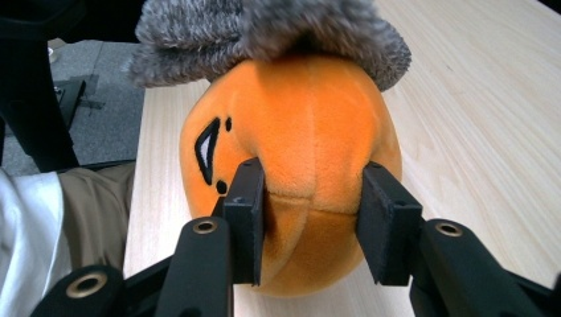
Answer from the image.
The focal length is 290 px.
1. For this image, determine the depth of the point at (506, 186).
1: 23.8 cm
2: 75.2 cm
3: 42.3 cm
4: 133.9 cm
1
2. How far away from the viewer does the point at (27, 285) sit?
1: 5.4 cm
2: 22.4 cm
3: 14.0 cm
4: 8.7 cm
2
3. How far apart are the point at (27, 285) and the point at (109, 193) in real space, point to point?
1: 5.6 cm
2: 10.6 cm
2
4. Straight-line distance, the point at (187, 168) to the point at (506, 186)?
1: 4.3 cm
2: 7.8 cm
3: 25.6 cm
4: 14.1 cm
3
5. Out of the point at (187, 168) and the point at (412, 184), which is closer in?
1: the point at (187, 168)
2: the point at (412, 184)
1
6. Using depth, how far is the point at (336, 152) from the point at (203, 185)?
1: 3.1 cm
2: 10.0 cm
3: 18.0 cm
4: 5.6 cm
4
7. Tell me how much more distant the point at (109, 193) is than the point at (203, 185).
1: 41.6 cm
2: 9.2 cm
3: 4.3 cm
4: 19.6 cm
4
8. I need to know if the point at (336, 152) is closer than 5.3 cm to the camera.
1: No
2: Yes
1
